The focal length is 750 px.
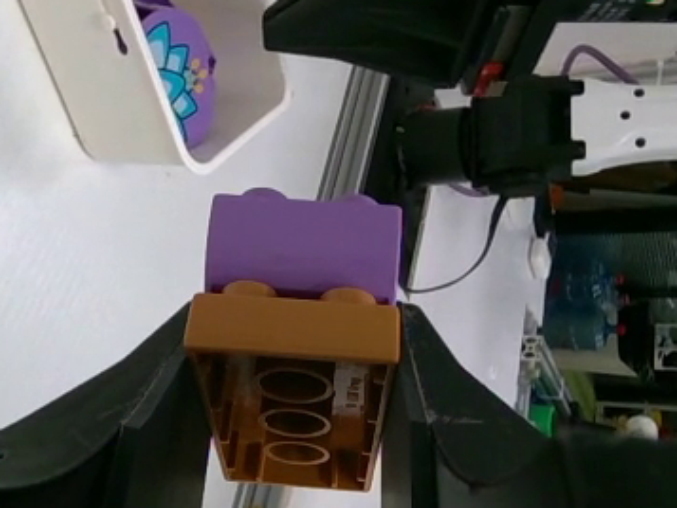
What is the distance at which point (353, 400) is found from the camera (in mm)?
128

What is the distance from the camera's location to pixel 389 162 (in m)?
0.606

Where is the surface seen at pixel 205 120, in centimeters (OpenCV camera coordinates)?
(-5.9, -5.9, 32.8)

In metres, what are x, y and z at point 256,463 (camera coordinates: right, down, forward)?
(-0.016, 0.042, 0.149)

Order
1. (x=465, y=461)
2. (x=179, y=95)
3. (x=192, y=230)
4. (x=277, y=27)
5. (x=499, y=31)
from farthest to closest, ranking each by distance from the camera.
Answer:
(x=192, y=230), (x=179, y=95), (x=277, y=27), (x=499, y=31), (x=465, y=461)

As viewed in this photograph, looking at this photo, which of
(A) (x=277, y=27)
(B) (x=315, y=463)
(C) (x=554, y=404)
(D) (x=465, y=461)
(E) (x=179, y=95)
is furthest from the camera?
(C) (x=554, y=404)

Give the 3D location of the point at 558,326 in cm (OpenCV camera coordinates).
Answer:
(124.2, 41.2, 426.1)

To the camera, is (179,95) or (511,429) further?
(179,95)

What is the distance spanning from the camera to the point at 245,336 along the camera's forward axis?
111 millimetres

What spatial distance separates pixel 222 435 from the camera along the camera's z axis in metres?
0.136

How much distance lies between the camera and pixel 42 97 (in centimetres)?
30.9

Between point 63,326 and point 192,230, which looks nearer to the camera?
point 63,326

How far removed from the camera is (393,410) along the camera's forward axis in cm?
9.2

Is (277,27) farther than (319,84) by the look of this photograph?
No

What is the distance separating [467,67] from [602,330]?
416.7 centimetres

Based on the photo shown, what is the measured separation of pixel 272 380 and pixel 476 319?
2.367 ft

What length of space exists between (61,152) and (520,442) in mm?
283

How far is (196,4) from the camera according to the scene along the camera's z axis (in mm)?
365

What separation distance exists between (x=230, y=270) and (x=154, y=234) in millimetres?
259

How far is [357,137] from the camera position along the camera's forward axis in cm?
56.9

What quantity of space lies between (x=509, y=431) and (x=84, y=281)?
27.7 cm

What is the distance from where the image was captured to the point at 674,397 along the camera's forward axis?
4.933 meters

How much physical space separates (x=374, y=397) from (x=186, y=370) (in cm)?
3.1
